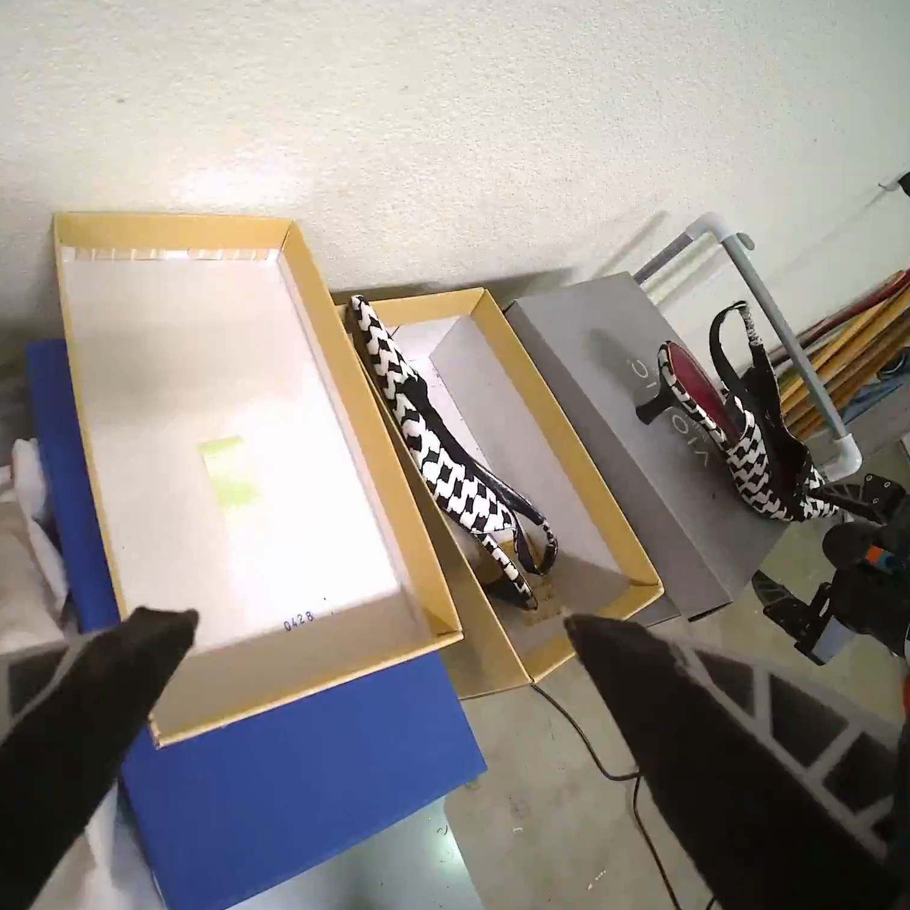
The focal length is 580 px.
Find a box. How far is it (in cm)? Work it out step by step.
Pixel: (253, 499)
Edges: (91, 485), (376, 407)
Apparent size = sqrt((376 - 91)^2 + (485 - 407)^2) = 295 px
Physical size ≈ 15.6 cm
Depth = focal length * physical size / apparent size = 580 * 15.6 / 295 = 30.7 cm
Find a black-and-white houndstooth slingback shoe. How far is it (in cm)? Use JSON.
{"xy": [487, 508], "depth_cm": 39.1}
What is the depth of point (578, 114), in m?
0.386
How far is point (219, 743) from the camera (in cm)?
25.2
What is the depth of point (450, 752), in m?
0.294
